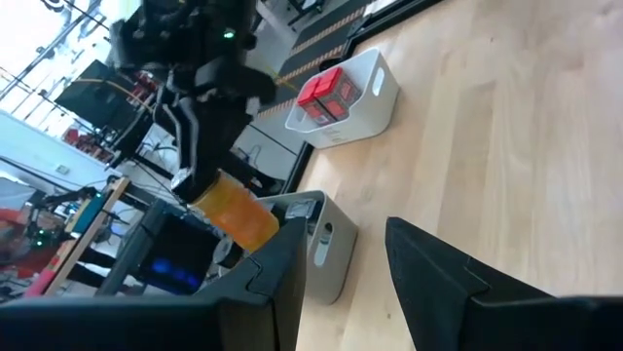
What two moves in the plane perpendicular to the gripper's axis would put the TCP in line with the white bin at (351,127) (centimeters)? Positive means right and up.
5.3, -4.6
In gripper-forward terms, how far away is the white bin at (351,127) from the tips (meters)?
0.440
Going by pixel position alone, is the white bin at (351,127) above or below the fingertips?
above
